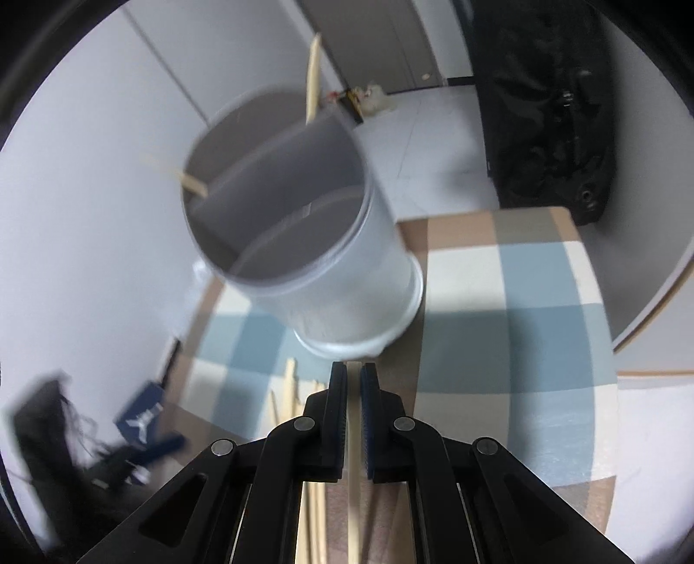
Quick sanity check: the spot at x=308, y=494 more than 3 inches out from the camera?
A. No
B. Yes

B.

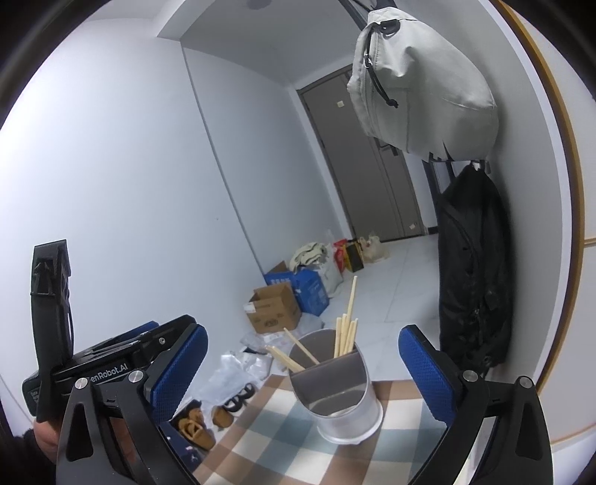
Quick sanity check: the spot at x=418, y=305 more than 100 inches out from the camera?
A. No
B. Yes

A.

